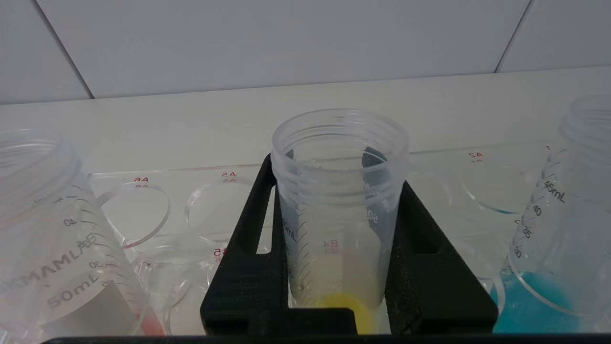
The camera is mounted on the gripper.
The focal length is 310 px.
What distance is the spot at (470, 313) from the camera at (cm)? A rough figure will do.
The spot at (470, 313) appears at a camera distance of 6cm.
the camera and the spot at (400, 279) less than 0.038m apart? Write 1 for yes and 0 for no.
0
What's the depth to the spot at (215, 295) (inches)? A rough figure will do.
The camera sees the spot at (215, 295) at a depth of 3in.
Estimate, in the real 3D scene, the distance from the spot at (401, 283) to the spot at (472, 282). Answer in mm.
The Euclidean distance from the spot at (401, 283) to the spot at (472, 282) measures 16mm.
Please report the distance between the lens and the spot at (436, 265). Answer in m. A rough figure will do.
The camera is separated from the spot at (436, 265) by 0.08m.
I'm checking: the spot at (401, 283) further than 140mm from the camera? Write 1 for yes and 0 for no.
0
